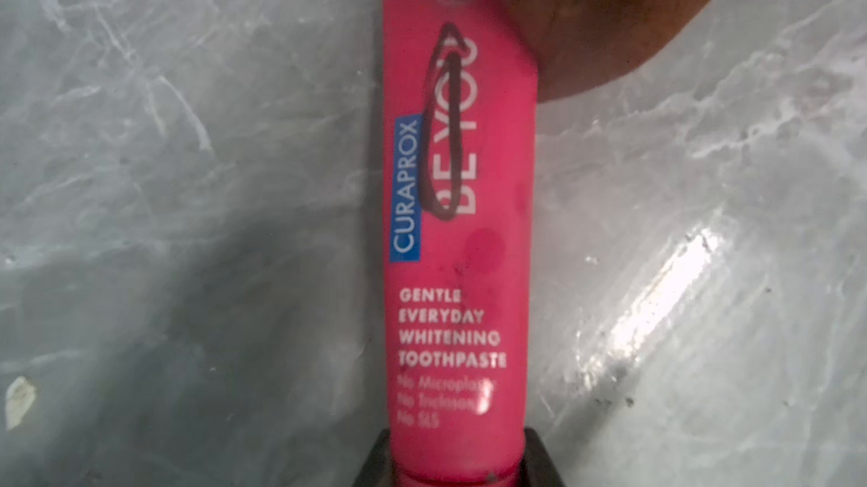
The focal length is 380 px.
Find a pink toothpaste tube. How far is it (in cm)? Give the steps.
Pixel: (457, 62)
Edges: (384, 244), (530, 242)
Size in the image = sqrt((530 - 384)**2 + (244 - 242)**2) = 146 px
Actual size ~ 3.5 cm
Depth = focal length * actual size / size in the image = 380 * 3.5 / 146 = 9.1 cm
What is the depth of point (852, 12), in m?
0.110
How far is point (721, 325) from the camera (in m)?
0.104
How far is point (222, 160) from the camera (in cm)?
11.4
